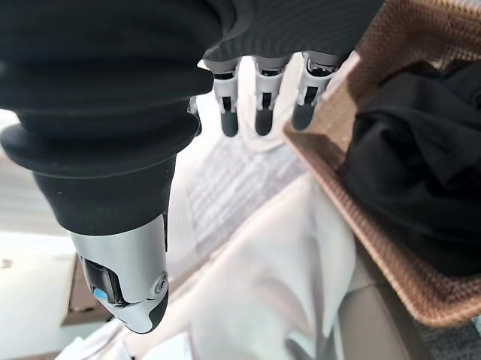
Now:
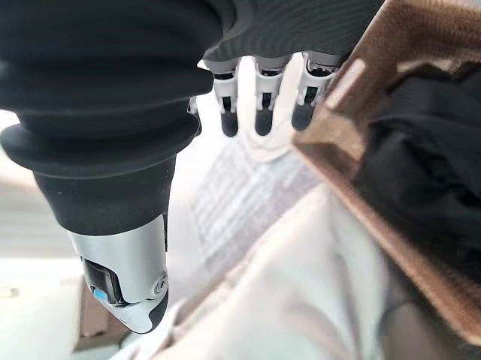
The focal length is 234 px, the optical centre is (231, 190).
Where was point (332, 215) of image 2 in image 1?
[312, 201]
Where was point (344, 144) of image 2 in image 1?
[334, 136]
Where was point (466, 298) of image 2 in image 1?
[427, 285]
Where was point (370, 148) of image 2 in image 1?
[354, 139]
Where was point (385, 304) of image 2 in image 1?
[351, 286]
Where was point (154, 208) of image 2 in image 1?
on the gripper
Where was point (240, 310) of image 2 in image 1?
[214, 282]
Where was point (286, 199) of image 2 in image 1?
[278, 189]
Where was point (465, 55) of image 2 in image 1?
[457, 52]
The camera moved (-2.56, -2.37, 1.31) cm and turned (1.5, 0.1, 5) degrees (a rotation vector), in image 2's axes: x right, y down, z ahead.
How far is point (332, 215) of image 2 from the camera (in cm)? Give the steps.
In image 1: (312, 201)
Lens distortion: small
Without the rotation = (312, 201) rotated by (-1.5, -0.1, -5) degrees = (313, 200)
Shift in x = 313 - 332 = -19 px
Pixels from centre = 313 - 231 = 82 px
Depth = (focal length * move right - pixels from centre * move ahead) / shift = (234 * (-2.56) - 82 * 1.31) / (-19) = (-599.04 - 107.42) / (-19) = -706.46 / (-19) = 37.2 cm
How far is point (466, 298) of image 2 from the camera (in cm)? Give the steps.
In image 1: (427, 285)
Lens distortion: small
Without the rotation = (427, 285) rotated by (-1.5, -0.1, -5) degrees = (436, 274)
Shift in x = 436 - 466 = -30 px
Pixels from centre = 436 - 231 = 205 px
Depth = (focal length * move right - pixels from centre * move ahead) / shift = (234 * (-2.56) - 205 * 1.31) / (-30) = (-599.04 - 268.55) / (-30) = -867.59 / (-30) = 28.9 cm
